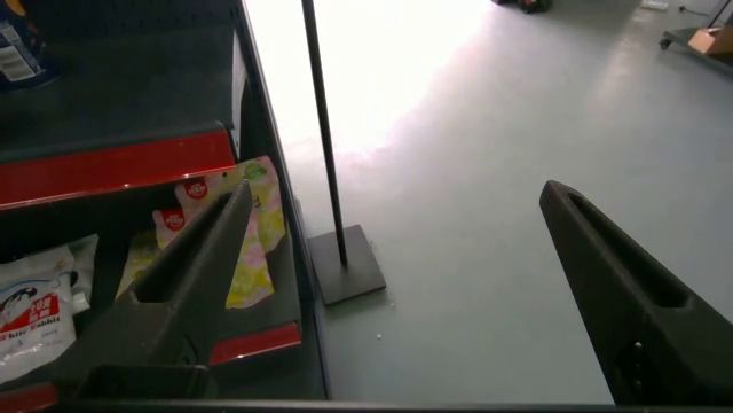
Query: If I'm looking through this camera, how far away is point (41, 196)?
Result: 0.35 metres.
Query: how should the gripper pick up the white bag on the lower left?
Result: Pinch a loose part of the wrapper gently and lift slowly so the bag doesn't tear.
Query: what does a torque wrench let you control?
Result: How tightly a fastener is turned
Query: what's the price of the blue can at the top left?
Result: Can't tell, there's no readable price for it in the photo.
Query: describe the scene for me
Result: A dark shelf unit with red front strips is on the left, holding some packaged goods. A thin black pole on a flat square base stands beside it on a smooth grey floor. Black gripper fingers reach in from both sides, and part of a cart shows at the upper right.
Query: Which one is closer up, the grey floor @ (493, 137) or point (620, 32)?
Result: The grey floor @ (493, 137).
